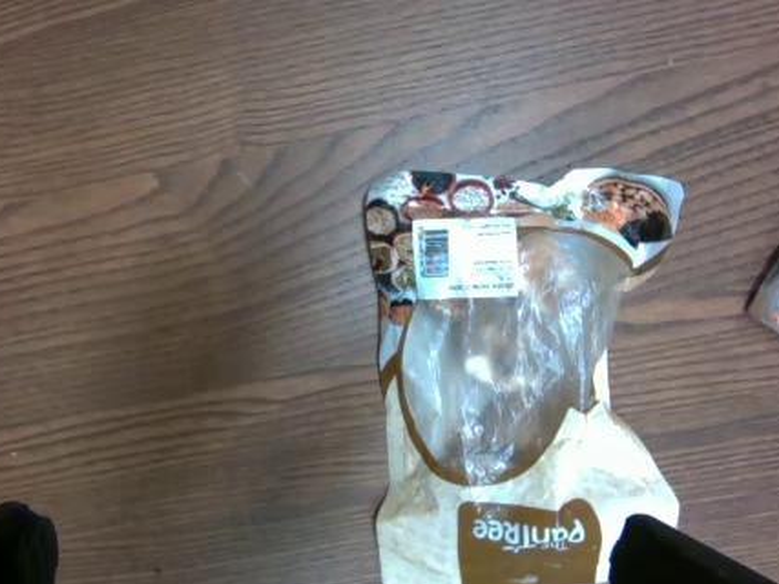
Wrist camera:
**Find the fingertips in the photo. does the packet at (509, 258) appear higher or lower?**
higher

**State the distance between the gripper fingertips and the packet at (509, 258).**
0.214 m

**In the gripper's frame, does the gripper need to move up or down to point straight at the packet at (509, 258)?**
down

